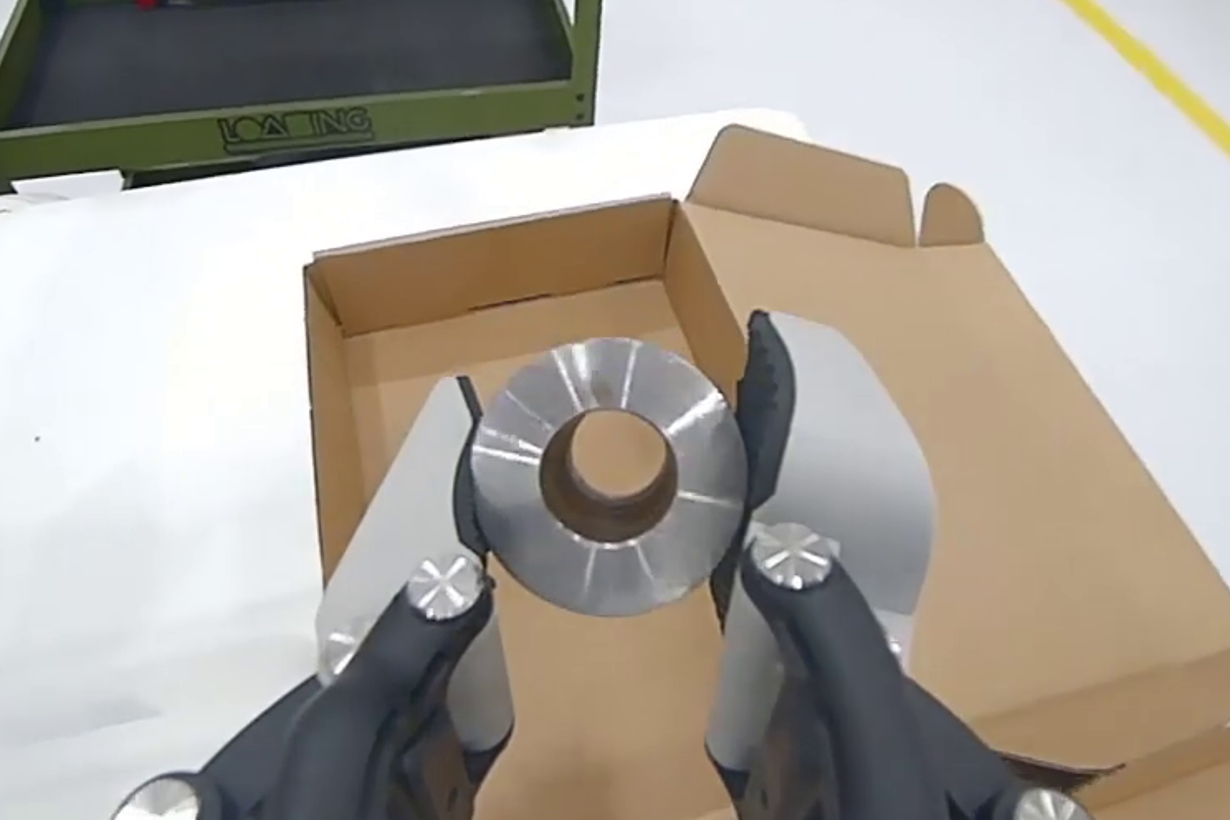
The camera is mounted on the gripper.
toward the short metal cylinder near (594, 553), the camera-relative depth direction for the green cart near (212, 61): closer
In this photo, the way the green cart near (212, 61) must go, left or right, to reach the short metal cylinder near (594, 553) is right.
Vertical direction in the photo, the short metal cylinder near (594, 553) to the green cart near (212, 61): up.
